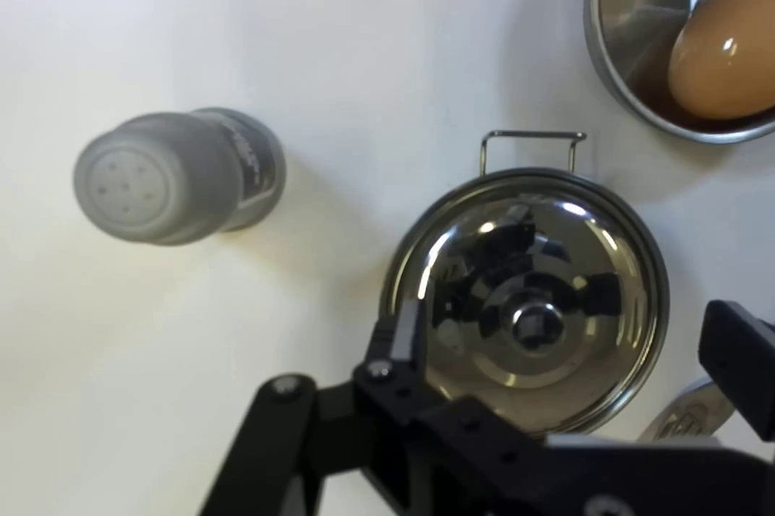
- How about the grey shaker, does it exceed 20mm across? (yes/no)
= Yes
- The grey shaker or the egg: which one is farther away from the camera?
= egg
